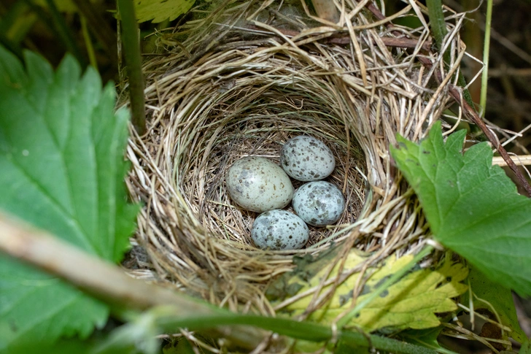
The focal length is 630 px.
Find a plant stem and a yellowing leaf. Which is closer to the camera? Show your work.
Plant stem: pixel (292, 330), depth ≈ 18.6 cm
Yellowing leaf: pixel (392, 301), depth ≈ 21.5 cm
Depths: 18.6 < 21.5
Answer: plant stem
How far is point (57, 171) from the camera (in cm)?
19.2
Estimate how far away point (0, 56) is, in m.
0.19
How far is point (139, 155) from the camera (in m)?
0.25
